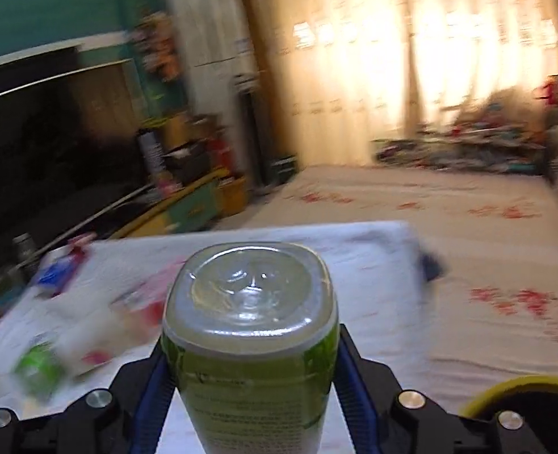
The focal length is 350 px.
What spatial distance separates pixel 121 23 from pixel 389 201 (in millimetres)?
2158

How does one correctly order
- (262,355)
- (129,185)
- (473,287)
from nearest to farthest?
(262,355), (473,287), (129,185)

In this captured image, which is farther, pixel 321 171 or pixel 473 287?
pixel 321 171

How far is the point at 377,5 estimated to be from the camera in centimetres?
218.8

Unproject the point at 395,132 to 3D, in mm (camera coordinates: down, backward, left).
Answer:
(-759, -2613, -933)

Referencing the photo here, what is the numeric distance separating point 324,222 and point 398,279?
1345 millimetres

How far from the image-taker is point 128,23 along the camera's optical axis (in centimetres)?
202.8

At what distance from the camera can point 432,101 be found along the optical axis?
238.8cm

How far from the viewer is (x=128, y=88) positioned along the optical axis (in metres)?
1.94

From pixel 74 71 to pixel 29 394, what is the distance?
188.9 centimetres

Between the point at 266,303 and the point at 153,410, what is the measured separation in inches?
1.70

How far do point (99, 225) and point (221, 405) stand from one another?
187.2cm

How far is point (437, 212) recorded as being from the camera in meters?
1.66

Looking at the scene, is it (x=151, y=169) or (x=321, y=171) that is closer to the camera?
(x=151, y=169)

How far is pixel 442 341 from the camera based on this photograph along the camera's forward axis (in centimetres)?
92.9

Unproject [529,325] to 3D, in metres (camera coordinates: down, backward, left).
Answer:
(0.300, -0.882, -0.821)

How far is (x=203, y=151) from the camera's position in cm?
227.5

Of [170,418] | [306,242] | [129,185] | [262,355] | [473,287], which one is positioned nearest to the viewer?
[262,355]

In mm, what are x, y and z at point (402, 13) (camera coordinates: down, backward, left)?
(-1600, -2142, -948)

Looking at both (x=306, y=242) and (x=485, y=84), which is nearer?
(x=306, y=242)

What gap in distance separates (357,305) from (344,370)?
30.3 cm

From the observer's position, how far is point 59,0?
151.9 cm

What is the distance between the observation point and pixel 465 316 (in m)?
1.00
